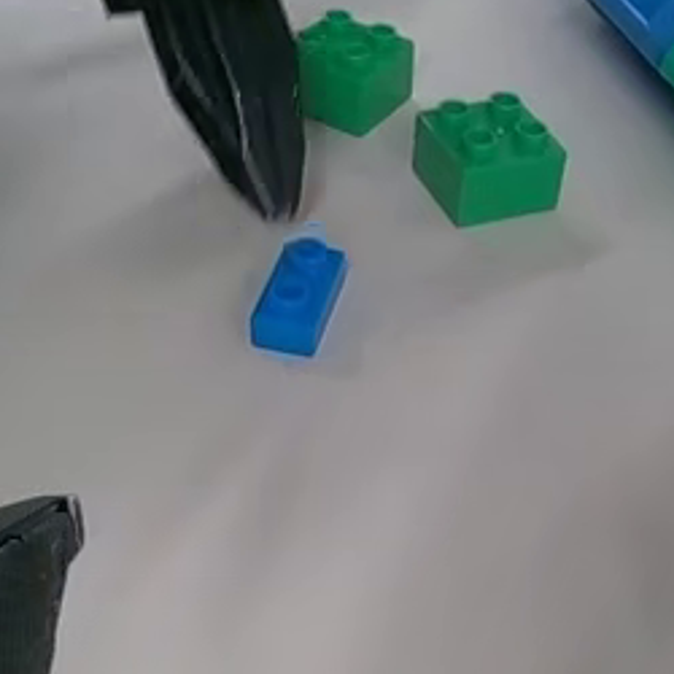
How much does the small blue brick at (300, 292) measure along its longest side, in inches? About 1.1 inches.
0.9 inches of clearance, enough for the green block at (486, 160)? No.
What gripper opening do I need for the small blue brick at (300, 292), in inches? About 0.6 inches.
The green block at (486, 160) is how far from the camera, in inches? About 11.0 inches.
For this image, determine the depth of the small blue brick at (300, 292). I need it in inches. About 9.8 inches.
